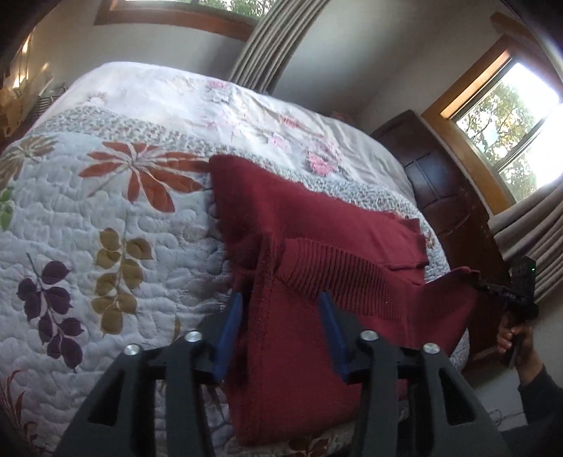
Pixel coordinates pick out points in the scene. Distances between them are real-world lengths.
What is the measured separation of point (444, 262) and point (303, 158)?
745mm

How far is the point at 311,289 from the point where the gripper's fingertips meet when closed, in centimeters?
11.5

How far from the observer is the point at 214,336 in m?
0.07

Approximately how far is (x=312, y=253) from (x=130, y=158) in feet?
0.90

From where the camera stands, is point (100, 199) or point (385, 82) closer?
point (100, 199)

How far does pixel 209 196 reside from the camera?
283mm

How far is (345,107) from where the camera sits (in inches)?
73.96

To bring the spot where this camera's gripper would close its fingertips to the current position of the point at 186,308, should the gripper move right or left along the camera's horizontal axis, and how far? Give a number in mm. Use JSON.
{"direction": "left", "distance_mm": 103}

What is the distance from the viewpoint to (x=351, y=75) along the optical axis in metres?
1.54

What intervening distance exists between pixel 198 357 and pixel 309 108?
2242 mm

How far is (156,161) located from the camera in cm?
25.6

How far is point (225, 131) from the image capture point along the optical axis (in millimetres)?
790

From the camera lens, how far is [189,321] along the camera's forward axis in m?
0.21

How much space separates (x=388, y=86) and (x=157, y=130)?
2199 mm

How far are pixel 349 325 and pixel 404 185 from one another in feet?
4.41

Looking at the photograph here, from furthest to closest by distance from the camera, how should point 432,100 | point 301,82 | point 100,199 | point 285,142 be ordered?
point 301,82, point 432,100, point 285,142, point 100,199

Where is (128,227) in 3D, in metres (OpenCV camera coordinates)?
(-0.171, -0.013, 0.199)

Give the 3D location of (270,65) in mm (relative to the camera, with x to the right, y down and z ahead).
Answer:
(-100, -1405, 1358)

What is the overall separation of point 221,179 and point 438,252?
2.628 feet

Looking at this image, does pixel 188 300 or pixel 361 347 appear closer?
pixel 361 347

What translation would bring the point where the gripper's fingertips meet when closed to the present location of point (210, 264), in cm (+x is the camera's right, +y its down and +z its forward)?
(-8.4, -0.5, 11.7)

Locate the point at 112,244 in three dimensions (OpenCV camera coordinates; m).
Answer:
(-0.181, 0.006, 0.181)

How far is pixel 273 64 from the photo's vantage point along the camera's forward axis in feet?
4.41

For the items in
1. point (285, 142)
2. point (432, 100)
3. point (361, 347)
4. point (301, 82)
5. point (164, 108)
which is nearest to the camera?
point (361, 347)

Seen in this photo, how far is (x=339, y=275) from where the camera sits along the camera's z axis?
26.2 centimetres

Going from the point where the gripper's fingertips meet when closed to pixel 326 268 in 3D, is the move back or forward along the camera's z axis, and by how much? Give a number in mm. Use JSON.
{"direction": "forward", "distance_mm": 126}

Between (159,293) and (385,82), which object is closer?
(159,293)
